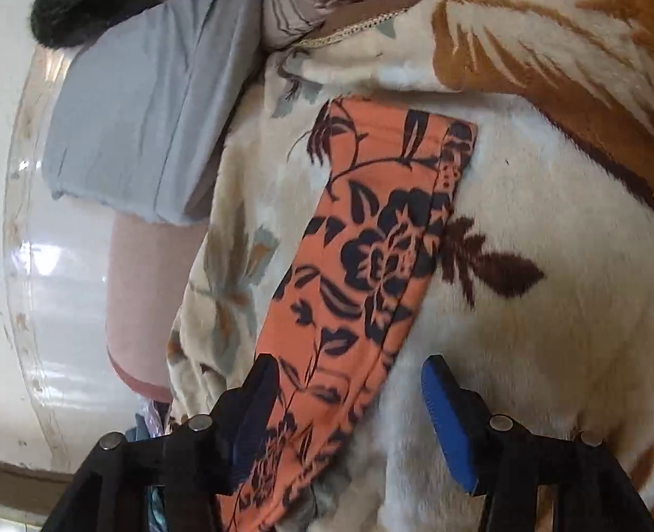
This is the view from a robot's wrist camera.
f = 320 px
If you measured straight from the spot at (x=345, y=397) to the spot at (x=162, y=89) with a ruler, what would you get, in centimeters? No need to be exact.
39
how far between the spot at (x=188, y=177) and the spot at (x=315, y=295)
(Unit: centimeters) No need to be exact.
26
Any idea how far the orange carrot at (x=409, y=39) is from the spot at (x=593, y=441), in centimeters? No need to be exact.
Not in the image
